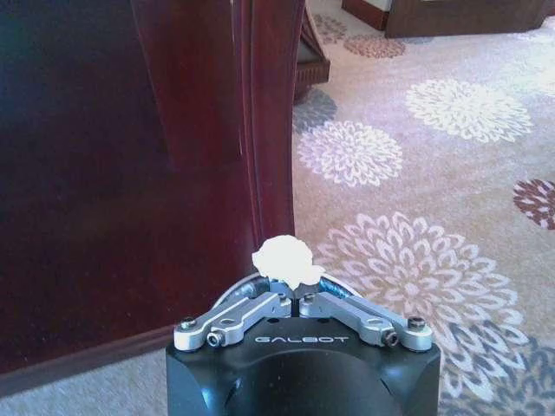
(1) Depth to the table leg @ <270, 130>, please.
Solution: From where the picture was taken, the table leg @ <270, 130> is about 45.1 cm away.
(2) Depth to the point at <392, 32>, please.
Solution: From where the picture was taken, the point at <392, 32> is about 170.2 cm away.
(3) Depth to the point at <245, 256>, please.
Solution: From where the picture was taken, the point at <245, 256> is about 69.5 cm away.
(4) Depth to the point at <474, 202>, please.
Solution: From where the picture was taken, the point at <474, 202> is about 91.0 cm away.
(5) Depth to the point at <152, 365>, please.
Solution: From where the picture was taken, the point at <152, 365> is about 60.6 cm away.
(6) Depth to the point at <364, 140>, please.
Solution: From where the picture was taken, the point at <364, 140> is about 109.5 cm away.
